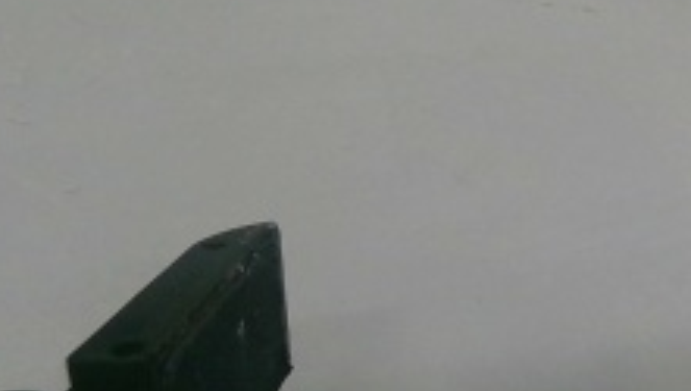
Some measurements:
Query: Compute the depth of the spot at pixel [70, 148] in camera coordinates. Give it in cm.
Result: Depth: 21.8 cm.
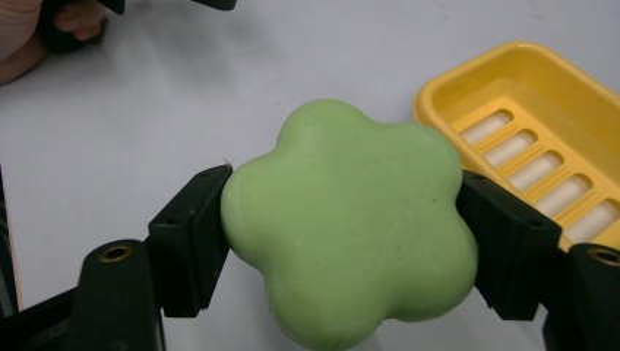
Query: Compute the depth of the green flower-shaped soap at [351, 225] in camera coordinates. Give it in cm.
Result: Depth: 7.0 cm.
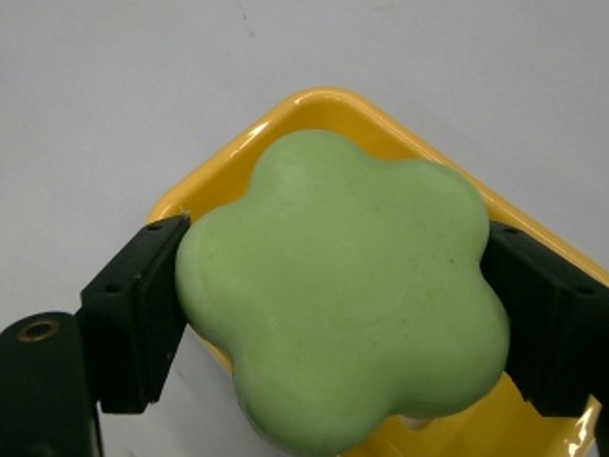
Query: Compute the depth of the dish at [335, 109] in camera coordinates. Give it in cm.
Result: Depth: 14.7 cm.
